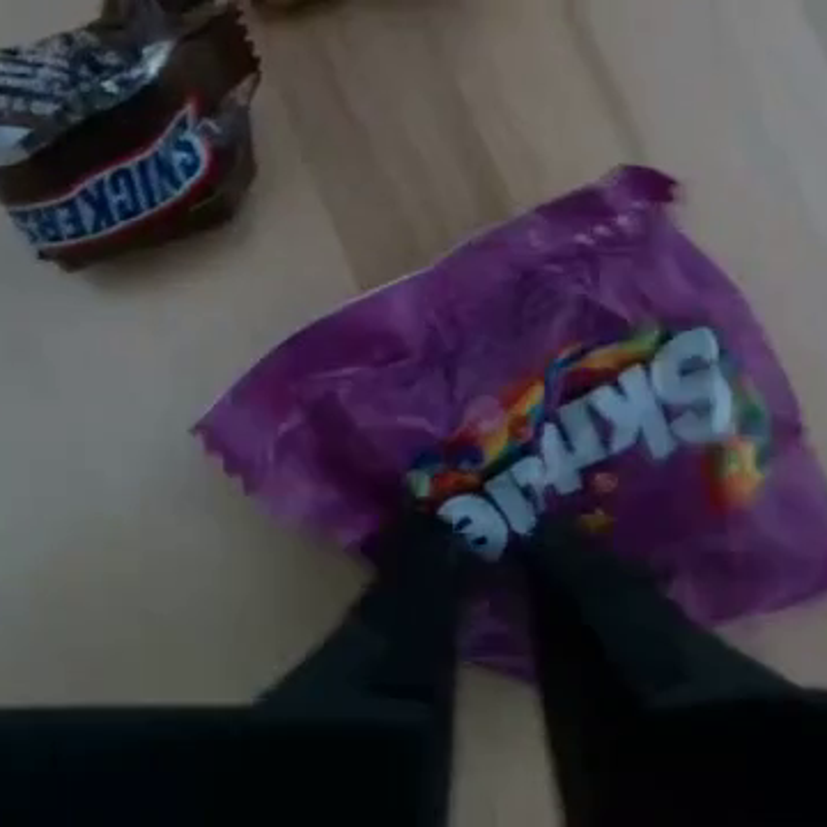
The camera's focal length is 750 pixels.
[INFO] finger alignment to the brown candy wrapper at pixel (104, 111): 4.6cm left and 5.9cm up
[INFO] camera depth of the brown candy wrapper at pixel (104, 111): 8.7cm
